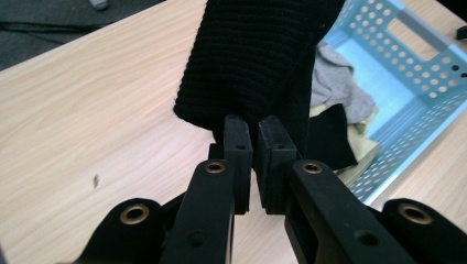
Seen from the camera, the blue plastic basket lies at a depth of 38cm.
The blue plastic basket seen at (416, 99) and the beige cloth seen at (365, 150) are 16cm apart.
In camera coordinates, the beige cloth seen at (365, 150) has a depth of 31cm.
